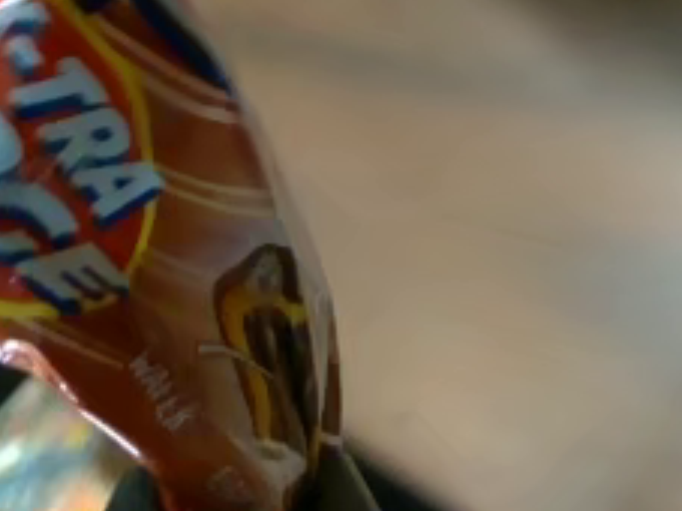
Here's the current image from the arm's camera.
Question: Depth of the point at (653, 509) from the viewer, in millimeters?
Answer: Around 194 millimeters.

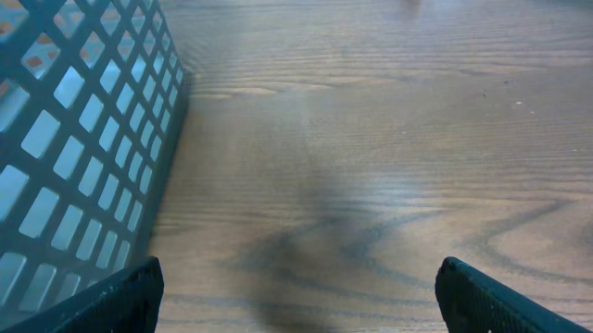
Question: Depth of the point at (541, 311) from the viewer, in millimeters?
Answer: Around 62 millimeters.

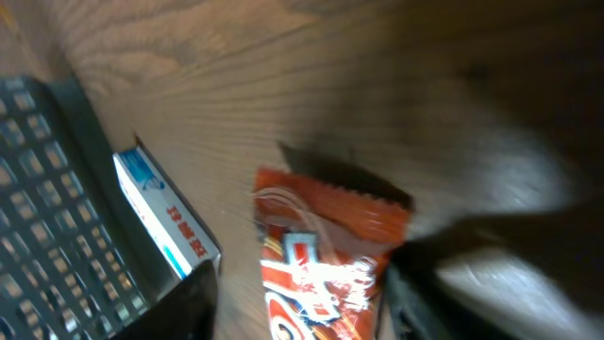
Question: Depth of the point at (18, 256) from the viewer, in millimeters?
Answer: Around 305 millimeters.

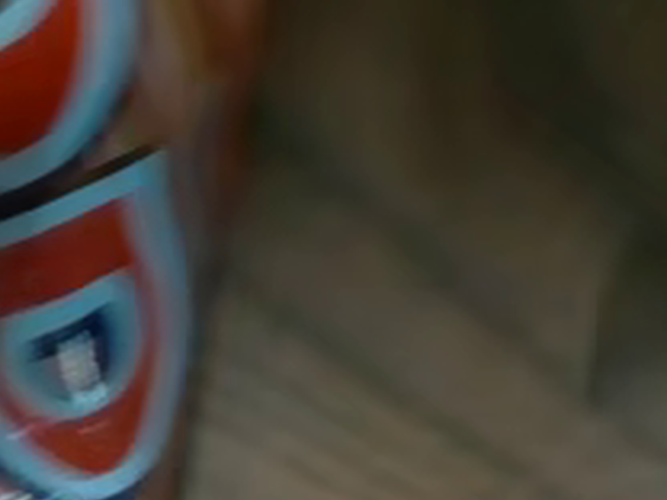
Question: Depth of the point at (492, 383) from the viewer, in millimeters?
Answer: Around 120 millimeters.

